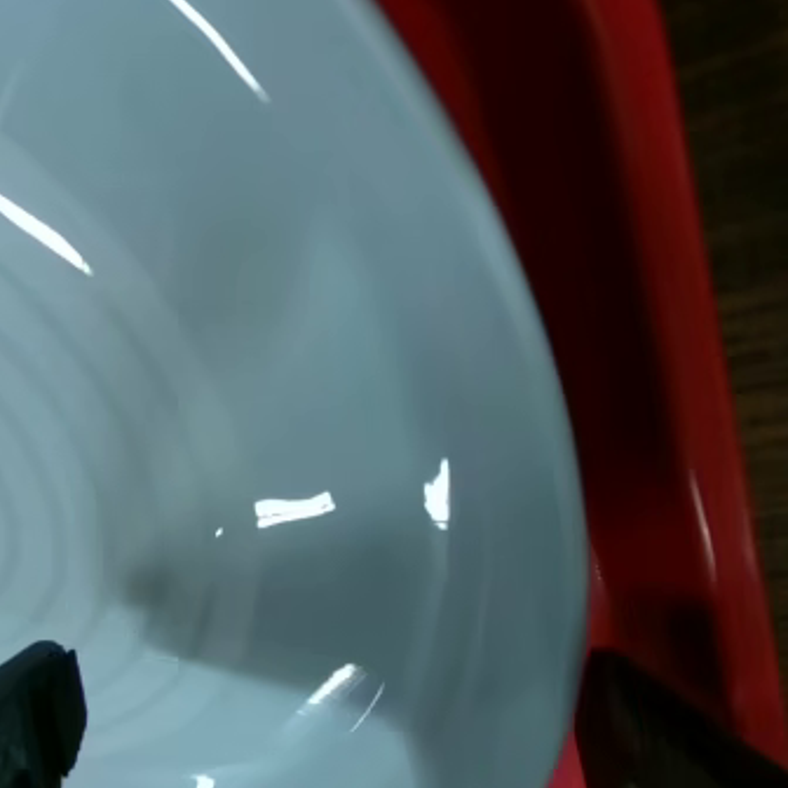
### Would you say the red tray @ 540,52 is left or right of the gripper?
Right

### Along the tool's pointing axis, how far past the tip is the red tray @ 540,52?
About 1.4 cm

